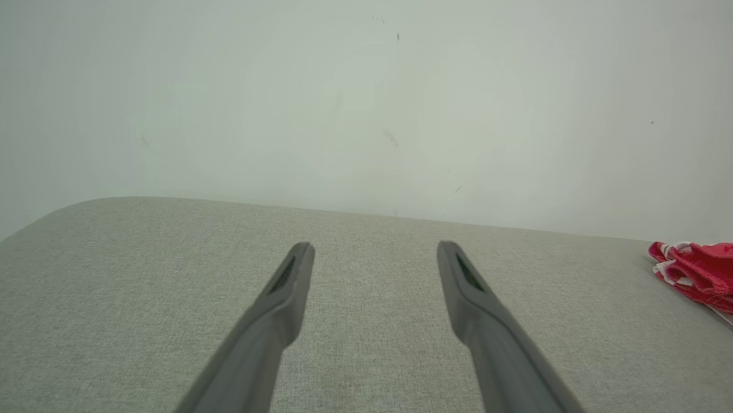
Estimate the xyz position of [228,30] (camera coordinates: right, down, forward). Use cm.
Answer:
(-20.7, -26.3, 45.1)

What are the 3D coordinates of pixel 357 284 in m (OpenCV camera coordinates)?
(-0.009, 0.068, 0.274)

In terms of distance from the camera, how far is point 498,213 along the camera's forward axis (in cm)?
65.3

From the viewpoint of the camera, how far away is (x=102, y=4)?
1.373ft

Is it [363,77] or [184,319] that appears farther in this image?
[363,77]

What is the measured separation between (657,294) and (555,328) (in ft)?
0.632

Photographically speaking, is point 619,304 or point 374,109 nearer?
point 619,304

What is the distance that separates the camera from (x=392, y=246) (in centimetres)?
34.0

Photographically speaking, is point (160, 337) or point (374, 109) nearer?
point (160, 337)

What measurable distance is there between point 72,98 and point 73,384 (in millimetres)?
503

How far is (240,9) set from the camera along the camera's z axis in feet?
1.448

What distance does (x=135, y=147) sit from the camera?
1.682 ft

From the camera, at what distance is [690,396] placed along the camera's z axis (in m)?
0.223

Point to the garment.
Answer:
(720, 280)

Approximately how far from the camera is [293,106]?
508mm

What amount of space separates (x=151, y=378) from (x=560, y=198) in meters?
0.729

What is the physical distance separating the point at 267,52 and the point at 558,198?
62.9 cm

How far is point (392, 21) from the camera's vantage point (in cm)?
47.0
